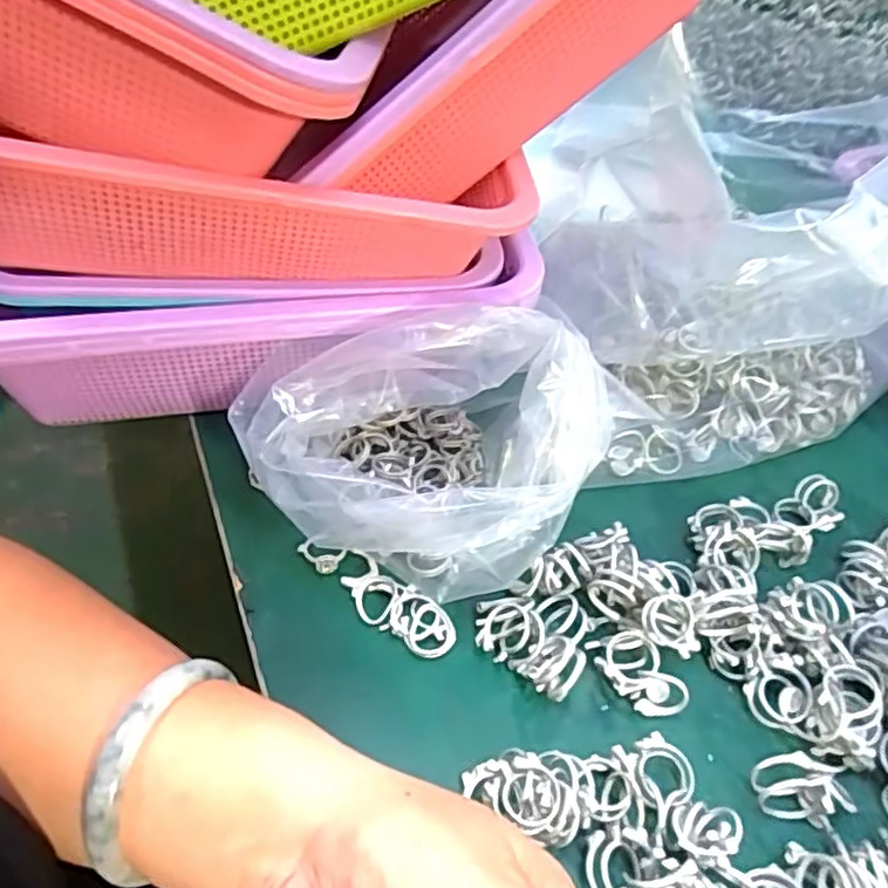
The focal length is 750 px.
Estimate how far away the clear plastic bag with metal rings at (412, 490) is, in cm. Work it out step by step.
Edges: (227, 414), (616, 414)
True size ≈ 18.1 cm
Size in the image = 616 - 227 = 389 px
Distance = focal length · true size / size in the image = 750 · 18.1 / 389 = 34.9 cm
